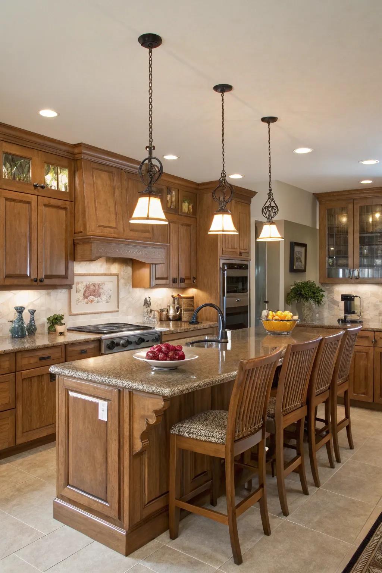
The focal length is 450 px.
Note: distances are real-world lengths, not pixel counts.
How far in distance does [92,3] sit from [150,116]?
23.2 inches

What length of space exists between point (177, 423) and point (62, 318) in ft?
7.35

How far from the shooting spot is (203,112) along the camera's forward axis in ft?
11.4

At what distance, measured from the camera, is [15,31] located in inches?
92.0

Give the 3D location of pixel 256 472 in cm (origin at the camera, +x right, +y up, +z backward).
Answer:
(39, -111, -268)

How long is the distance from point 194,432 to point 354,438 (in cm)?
241

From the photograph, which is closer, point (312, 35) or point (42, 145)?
point (312, 35)

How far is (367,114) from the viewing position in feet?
11.5

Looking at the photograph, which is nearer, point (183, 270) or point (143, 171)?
point (143, 171)

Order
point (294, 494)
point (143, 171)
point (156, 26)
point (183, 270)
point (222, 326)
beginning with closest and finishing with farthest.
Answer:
1. point (156, 26)
2. point (294, 494)
3. point (222, 326)
4. point (143, 171)
5. point (183, 270)

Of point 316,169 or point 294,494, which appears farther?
point 316,169

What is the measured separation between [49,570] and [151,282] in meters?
3.38

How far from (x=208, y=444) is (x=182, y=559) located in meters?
0.59

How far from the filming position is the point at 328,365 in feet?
10.8

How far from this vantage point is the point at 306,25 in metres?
2.27

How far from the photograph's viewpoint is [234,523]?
7.29 ft

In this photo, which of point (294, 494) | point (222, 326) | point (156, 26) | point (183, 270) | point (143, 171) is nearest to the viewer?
point (156, 26)

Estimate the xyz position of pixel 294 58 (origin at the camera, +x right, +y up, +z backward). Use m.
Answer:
(0.60, 1.32, -2.61)

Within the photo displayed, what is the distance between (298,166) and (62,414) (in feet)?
12.6

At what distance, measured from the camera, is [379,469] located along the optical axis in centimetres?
343

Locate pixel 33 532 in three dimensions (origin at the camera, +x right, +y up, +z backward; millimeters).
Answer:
(-878, -1372, -2510)

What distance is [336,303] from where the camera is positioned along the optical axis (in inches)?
267

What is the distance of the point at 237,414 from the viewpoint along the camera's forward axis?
2.23 m
